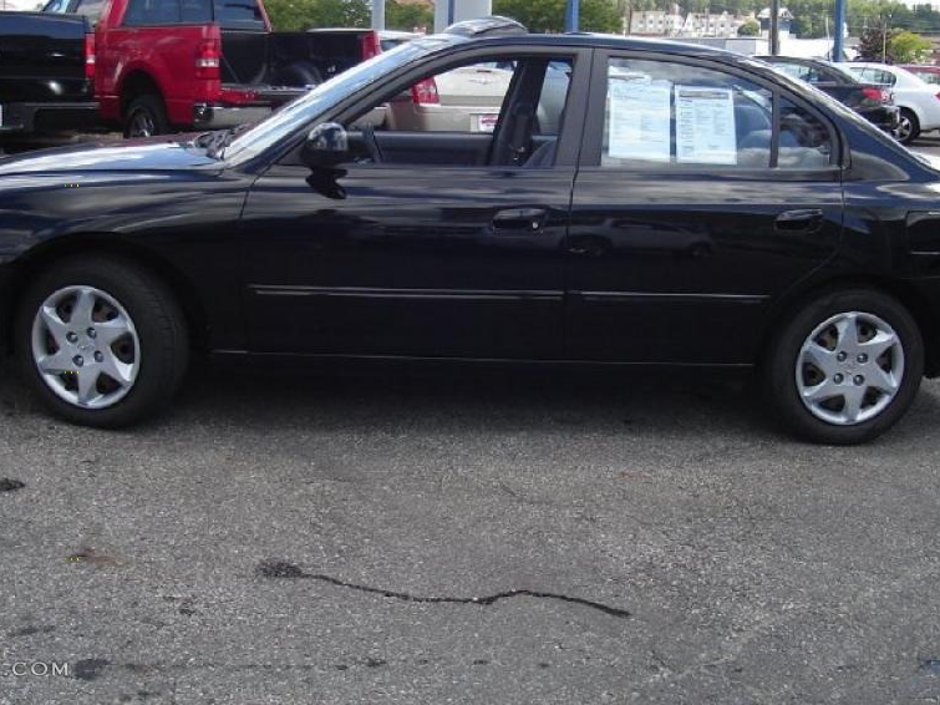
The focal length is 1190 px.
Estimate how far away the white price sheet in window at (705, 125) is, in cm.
483.6
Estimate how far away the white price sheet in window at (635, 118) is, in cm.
480.1
